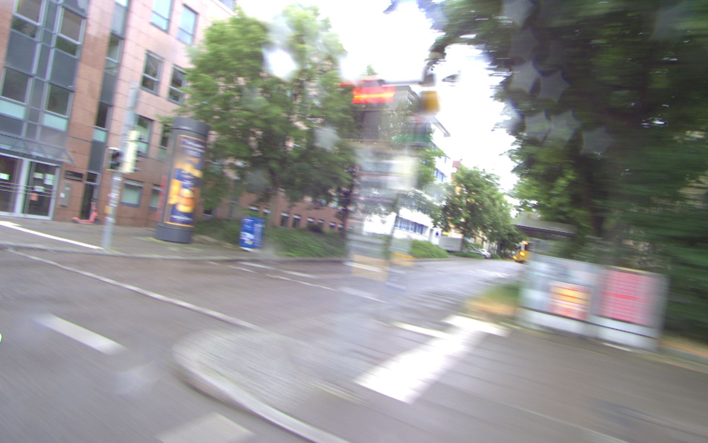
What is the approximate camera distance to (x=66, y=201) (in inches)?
726

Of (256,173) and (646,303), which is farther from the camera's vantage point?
(256,173)

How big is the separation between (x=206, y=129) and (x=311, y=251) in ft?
21.7

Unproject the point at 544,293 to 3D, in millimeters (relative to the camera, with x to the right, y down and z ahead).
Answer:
(3815, 1376, 7610)

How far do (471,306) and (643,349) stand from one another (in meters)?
3.15

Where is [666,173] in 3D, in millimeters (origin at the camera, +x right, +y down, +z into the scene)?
(5628, -827, 6863)

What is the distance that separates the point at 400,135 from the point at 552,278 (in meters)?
5.74

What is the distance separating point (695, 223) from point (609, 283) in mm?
1618

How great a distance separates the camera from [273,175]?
19112 mm

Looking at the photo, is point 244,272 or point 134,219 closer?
point 244,272

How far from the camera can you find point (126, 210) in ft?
69.3

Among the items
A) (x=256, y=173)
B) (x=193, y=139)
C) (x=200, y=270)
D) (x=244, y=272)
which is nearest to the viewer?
(x=200, y=270)

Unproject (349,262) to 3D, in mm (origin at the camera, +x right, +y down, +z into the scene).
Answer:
(-232, 1985, 19636)

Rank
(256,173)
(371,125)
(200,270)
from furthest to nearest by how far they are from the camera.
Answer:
(256,173) > (200,270) > (371,125)

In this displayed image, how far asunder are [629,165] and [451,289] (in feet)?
18.9

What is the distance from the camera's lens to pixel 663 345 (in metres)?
6.60

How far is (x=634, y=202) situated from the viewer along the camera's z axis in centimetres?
850

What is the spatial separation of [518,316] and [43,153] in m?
19.6

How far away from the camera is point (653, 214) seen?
7070 mm

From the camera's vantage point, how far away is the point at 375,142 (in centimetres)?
349

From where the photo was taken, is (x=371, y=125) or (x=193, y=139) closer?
(x=371, y=125)

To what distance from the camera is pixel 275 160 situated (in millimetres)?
17883

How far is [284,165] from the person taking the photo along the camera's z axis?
19.0 m
